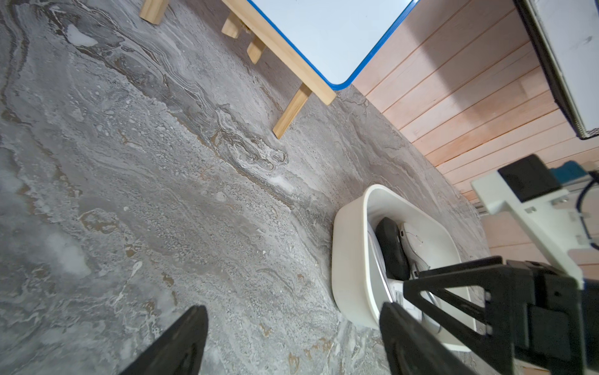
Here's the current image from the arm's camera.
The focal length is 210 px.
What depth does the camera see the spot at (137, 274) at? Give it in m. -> ~0.156 m
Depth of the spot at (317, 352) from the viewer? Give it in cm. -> ~21.8 cm
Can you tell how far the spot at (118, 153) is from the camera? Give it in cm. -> ~17.4 cm
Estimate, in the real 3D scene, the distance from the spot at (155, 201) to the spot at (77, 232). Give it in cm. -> ~5.0 cm
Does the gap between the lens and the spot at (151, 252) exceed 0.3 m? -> no
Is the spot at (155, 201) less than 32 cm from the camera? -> yes
